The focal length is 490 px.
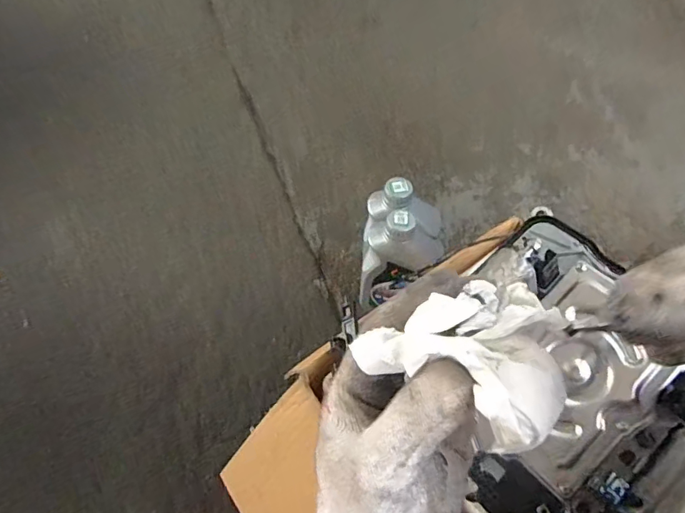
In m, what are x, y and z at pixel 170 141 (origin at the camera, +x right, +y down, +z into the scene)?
(-0.373, -0.250, 1.070)

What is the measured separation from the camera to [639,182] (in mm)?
953

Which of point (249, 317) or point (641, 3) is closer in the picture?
point (249, 317)

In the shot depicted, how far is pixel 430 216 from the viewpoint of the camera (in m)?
0.72

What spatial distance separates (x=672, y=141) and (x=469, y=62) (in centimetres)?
49.8

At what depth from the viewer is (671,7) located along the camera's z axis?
1331 millimetres

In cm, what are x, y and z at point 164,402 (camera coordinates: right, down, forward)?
(-26.4, 21.8, 73.4)

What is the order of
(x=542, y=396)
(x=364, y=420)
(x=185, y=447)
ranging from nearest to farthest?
(x=542, y=396) < (x=364, y=420) < (x=185, y=447)

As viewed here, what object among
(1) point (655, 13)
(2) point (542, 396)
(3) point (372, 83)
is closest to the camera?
(2) point (542, 396)

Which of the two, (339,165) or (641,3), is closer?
(339,165)

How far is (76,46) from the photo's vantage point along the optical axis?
4.306 ft

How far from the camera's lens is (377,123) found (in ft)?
3.60

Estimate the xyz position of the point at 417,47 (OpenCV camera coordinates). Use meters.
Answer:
(0.194, -0.540, 1.247)

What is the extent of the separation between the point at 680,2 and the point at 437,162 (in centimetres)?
96.2

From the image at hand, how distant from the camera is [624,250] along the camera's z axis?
35.71 inches

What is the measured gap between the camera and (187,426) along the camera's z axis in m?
0.72

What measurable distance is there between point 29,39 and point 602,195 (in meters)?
1.46

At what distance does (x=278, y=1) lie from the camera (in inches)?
52.81

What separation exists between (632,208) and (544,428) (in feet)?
2.97

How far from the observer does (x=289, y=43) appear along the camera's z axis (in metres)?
1.24

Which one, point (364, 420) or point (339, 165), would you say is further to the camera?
point (339, 165)

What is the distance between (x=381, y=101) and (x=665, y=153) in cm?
62.8

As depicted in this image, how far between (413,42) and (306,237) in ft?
2.21
